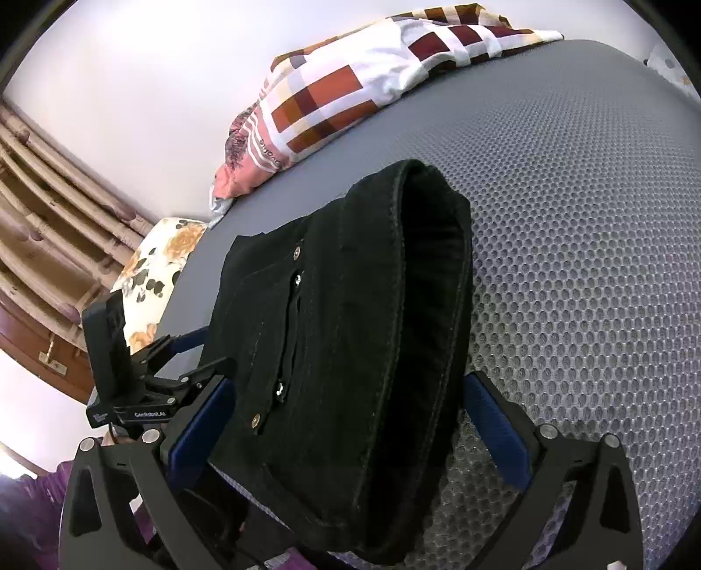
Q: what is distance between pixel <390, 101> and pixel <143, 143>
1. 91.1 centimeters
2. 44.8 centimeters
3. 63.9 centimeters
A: 1. 91.1 centimeters
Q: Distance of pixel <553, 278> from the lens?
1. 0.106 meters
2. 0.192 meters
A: 1. 0.106 meters
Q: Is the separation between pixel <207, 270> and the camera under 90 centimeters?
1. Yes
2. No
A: 1. Yes
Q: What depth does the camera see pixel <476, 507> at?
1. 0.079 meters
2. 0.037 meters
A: 1. 0.079 meters
